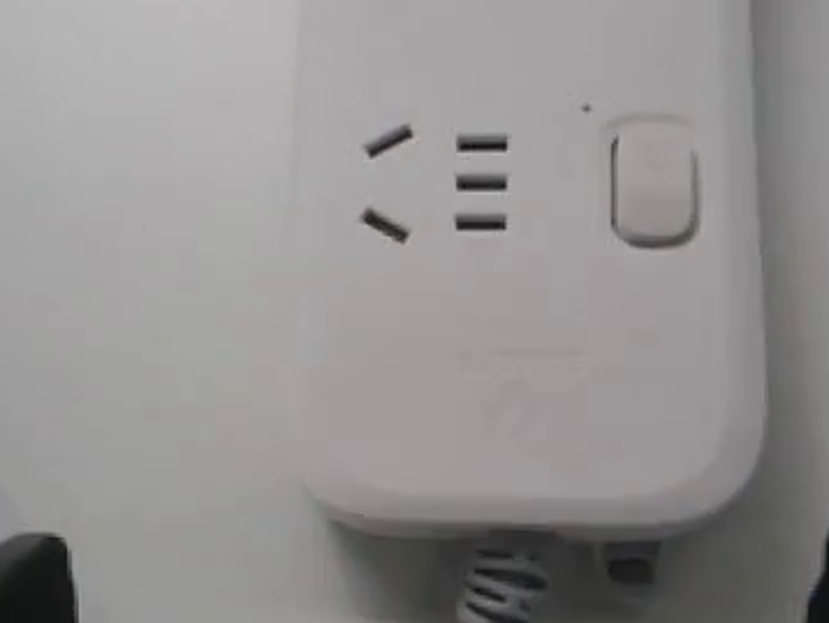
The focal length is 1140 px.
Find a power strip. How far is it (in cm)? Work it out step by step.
Pixel: (526, 126)
Edge pixels: (297, 192), (756, 192)
Span in pixels = 756 - 297 = 459 px
Real span: about 6.3 cm
Depth = focal length * real span / span in pixels = 1140 * 6.3 / 459 = 15.6 cm
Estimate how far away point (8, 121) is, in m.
0.20
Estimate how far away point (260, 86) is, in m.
0.20
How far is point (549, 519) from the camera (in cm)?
14.7
